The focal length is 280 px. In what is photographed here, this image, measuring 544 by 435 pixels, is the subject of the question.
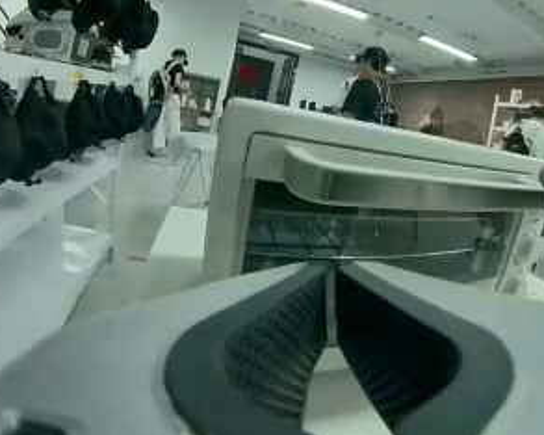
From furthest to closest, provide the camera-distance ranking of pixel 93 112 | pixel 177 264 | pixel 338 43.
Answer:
pixel 338 43
pixel 93 112
pixel 177 264

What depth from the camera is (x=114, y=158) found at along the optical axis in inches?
55.20

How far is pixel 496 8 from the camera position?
6.220 ft

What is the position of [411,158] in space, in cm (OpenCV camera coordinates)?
(11.8, -4.6, 21.8)

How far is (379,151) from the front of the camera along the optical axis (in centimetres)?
21.1

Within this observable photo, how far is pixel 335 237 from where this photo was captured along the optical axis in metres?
0.264

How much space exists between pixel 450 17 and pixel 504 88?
1629 millimetres

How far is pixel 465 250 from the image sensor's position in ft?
0.965

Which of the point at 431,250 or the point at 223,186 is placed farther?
the point at 431,250

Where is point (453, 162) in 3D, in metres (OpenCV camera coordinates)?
(0.171, -0.043, 0.228)

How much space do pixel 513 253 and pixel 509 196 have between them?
16.5 cm

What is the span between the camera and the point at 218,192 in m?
0.205

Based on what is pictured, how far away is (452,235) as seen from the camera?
0.283 meters

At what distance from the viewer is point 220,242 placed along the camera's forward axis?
22.3cm

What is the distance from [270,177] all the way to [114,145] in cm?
148.6

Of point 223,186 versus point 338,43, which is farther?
point 338,43

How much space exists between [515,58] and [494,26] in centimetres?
94.3
